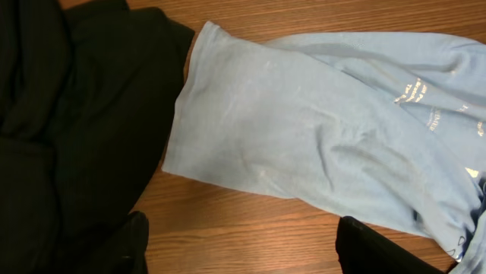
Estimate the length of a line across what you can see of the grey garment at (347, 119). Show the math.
True span ≈ 22.8 cm
Edges: (321, 207), (374, 32)
Span in the image = sqrt((374 - 321)^2 + (207 - 32)^2) = 183 px
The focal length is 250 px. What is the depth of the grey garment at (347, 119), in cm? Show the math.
Distance = focal length * true span / span in the image = 250 * 22.8 / 183 = 31.1 cm
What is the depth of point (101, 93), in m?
0.278
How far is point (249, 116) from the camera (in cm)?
30.5
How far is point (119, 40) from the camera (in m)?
0.278
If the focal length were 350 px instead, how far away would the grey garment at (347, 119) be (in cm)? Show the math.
Distance = focal length * true span / span in the image = 350 * 22.8 / 183 = 43.6 cm
